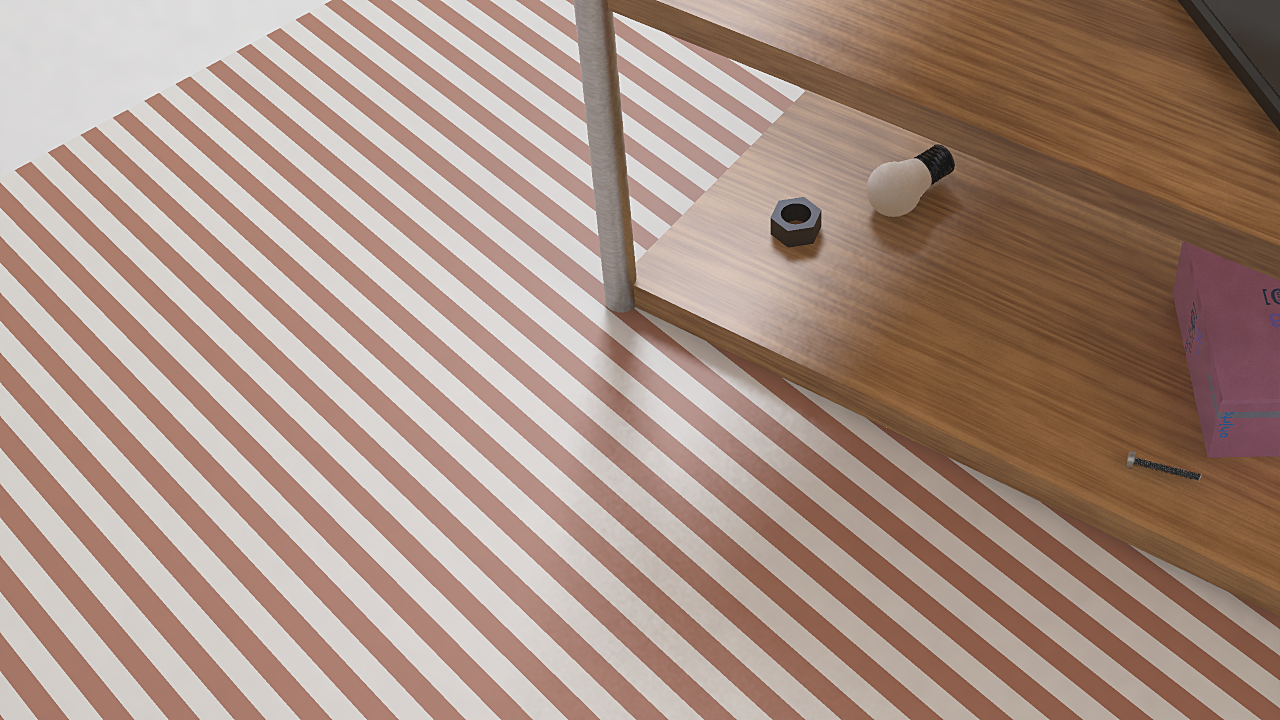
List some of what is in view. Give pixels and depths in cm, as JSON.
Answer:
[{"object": "nut", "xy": [795, 213], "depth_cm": 70.9}, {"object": "bulb", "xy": [907, 180], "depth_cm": 69.6}]

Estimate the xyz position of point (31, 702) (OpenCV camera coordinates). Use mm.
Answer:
(-187, 105, 606)

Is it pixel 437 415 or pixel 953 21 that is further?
pixel 437 415

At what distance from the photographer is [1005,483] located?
0.64 m

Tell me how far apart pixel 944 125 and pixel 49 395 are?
0.33m

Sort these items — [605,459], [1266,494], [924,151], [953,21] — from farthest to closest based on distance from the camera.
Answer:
1. [924,151]
2. [605,459]
3. [1266,494]
4. [953,21]

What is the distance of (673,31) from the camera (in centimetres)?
59.4

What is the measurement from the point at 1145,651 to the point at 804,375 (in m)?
0.15

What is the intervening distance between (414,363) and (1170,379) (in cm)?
25.7

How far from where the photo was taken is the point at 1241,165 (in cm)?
52.6

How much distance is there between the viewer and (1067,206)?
70.8 centimetres

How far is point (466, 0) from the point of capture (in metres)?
0.83

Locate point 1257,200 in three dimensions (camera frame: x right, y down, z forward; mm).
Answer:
(162, -42, 516)

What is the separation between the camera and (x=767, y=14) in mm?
582

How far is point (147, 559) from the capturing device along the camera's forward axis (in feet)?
2.10

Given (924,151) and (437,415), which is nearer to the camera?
(437,415)

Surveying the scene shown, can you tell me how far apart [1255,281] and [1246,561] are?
97 millimetres

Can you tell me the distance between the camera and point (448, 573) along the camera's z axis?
0.63m
